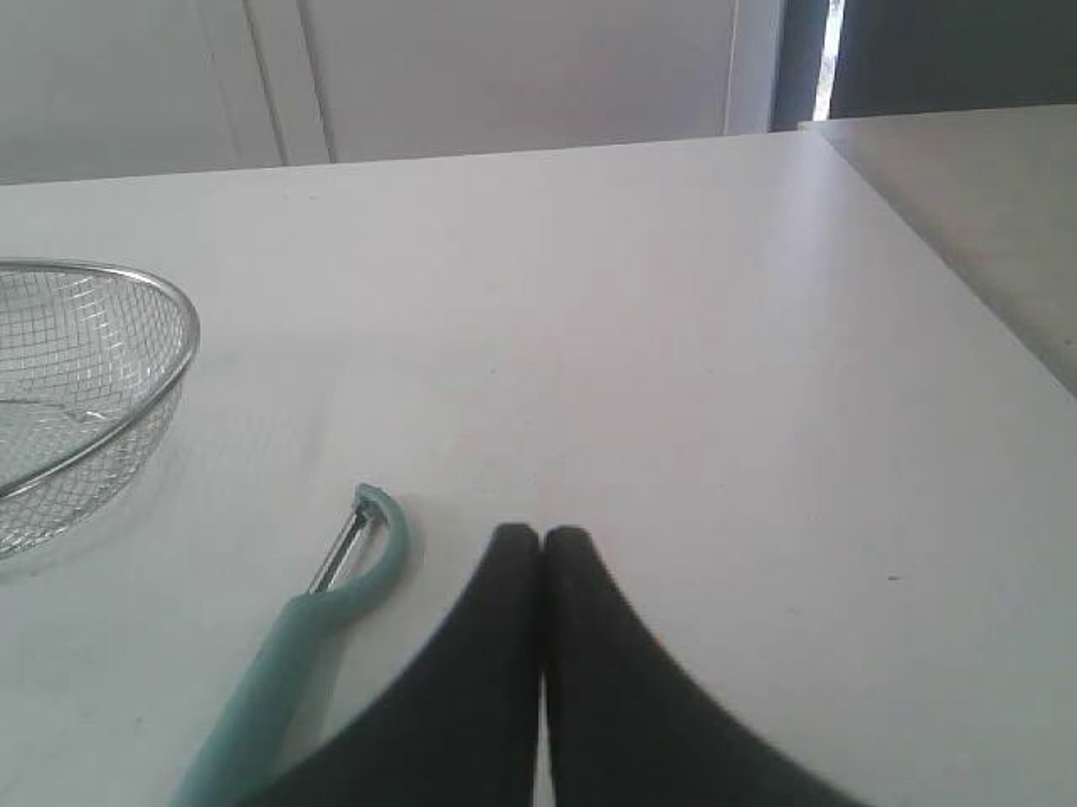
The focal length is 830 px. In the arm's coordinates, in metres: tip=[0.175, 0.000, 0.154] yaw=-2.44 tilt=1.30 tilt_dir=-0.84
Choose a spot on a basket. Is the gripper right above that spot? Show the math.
Basket: at (160, 395)
Where the gripper would land: below the picture
Error right in the picture ≈ -0.152 m
Error up in the picture ≈ 0.178 m
Picture right, in the arm's axes = (cos(yaw), sin(yaw)) = (cos(-2.44), sin(-2.44)) = (-0.764, -0.645)
Picture up, in the arm's axes = (-sin(yaw), cos(yaw)) = (0.645, -0.764)
Move = error right × picture right + error up × picture up = -0.152 × (-0.764, -0.645) + 0.178 × (0.645, -0.764) = (0.231, -0.038) m
Target = tip + move = (0.175, 0.000) + (0.231, -0.038) = (0.406, -0.038) m
Length of the move = √(0.231² + (-0.038)²) = 0.234 m
Lined up (within 0.02 m)? 0.234 ≥ 0.02, so no
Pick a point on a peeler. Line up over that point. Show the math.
Peeler: at (322, 614)
Where the gripper would land: below the picture
Error right in the picture ≈ -0.088 m
Error up in the picture ≈ 0.115 m
Picture right, in the arm's axes = (cos(yaw), sin(yaw)) = (cos(-2.44), sin(-2.44)) = (-0.764, -0.645)
Picture up, in the arm's axes = (-sin(yaw), cos(yaw)) = (0.645, -0.764)
Move = error right × picture right + error up × picture up = -0.088 × (-0.764, -0.645) + 0.115 × (0.645, -0.764) = (0.141, -0.031) m
Target = tip + move = (0.175, 0.000) + (0.141, -0.031) = (0.316, -0.031) m
Length of the move = √(0.141² + (-0.031)²) = 0.144 m
Lined up already (within 0.02 m)? 0.144 ≥ 0.02, so no
